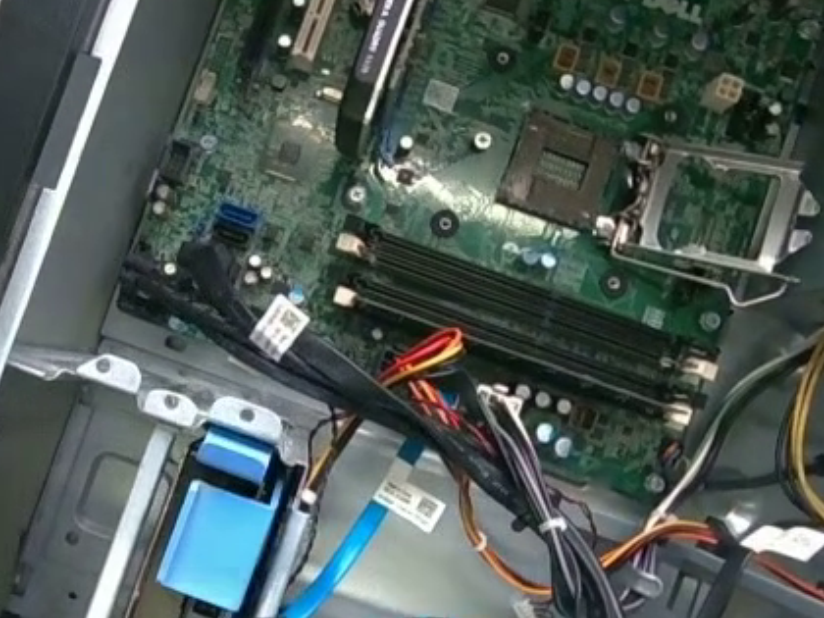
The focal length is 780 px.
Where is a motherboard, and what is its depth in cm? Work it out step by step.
Location: (456, 77)
Edges: (214, 27), (789, 248)
Size in pixels = √((789 − 214)² + (248 − 27)²) = 616 px
True size ≈ 24.8 cm
Distance from the camera = focal length × true size ÷ size in pixels = 780 × 24.8 ÷ 616 = 31.4 cm
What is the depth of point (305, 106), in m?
0.327
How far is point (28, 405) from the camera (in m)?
0.279
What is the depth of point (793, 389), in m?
0.326
